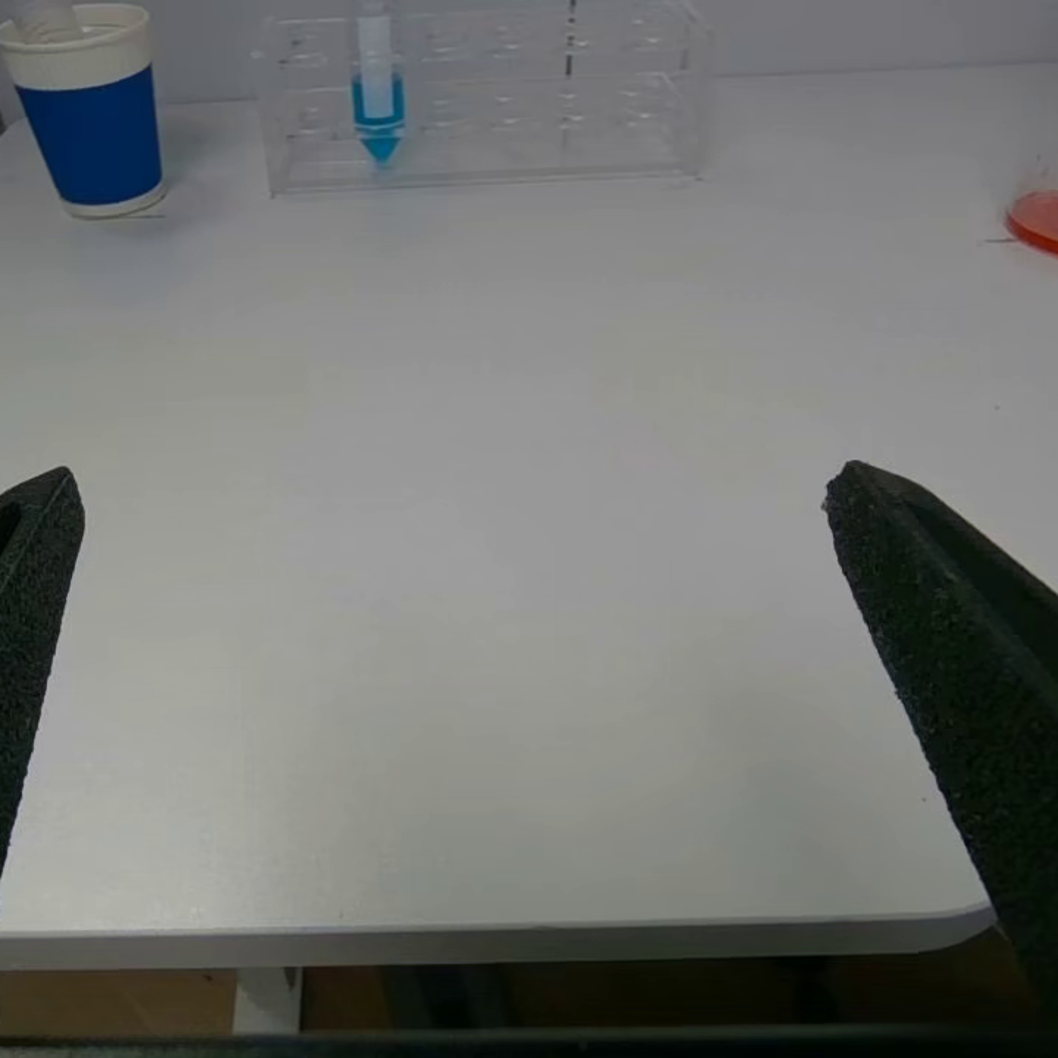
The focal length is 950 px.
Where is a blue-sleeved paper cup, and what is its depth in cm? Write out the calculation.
Location: (84, 78)
Edges: (32, 126), (153, 96)
Size in the image = sqrt((153 - 32)^2 + (126 - 96)^2) = 125 px
Actual size ≈ 6.4 cm
Distance from the camera = focal length * actual size / size in the image = 950 * 6.4 / 125 = 48.6 cm
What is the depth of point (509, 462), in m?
0.339
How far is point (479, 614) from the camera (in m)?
0.285
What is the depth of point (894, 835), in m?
0.225
